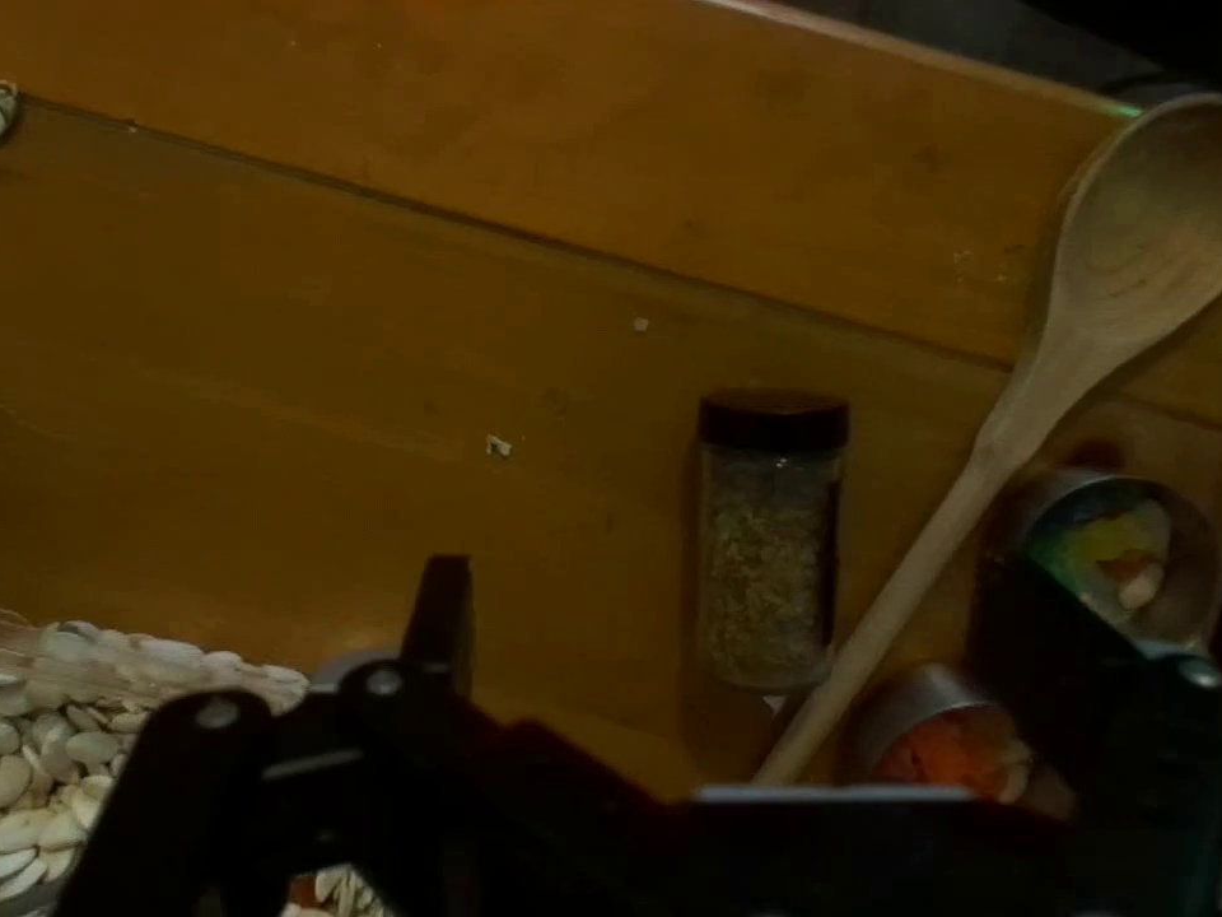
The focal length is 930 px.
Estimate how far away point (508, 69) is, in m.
0.284
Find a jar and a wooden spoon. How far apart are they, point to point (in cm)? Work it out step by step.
Jar: at (769, 431), depth ≈ 26.7 cm
Wooden spoon: at (1171, 201), depth ≈ 27.7 cm
Offset in the image plane ≈ 13.9 cm
Depth offset = 27.7 - 26.7 = 1.0 cm
Straight-line distance = sqrt(offset in the image plane^2 + depth offset^2) = sqrt(13.9^2 + 1.0^2) = 13.9 cm
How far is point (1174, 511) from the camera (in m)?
0.289
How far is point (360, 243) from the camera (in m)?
0.298
